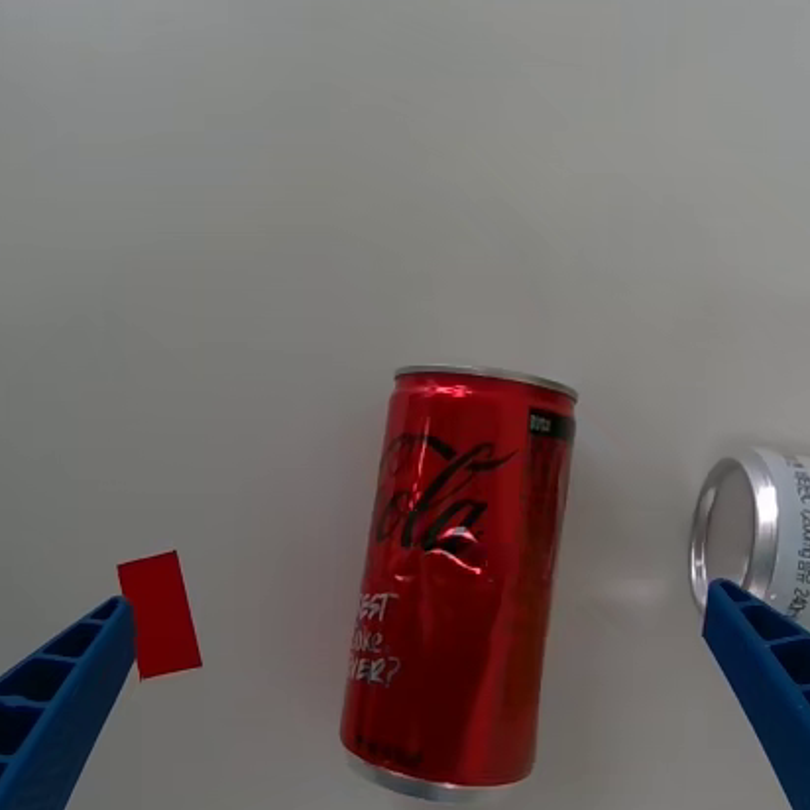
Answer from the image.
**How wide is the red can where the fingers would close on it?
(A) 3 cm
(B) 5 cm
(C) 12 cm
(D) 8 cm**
B

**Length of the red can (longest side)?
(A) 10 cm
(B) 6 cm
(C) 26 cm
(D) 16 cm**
A

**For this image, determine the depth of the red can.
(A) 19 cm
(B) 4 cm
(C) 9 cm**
A

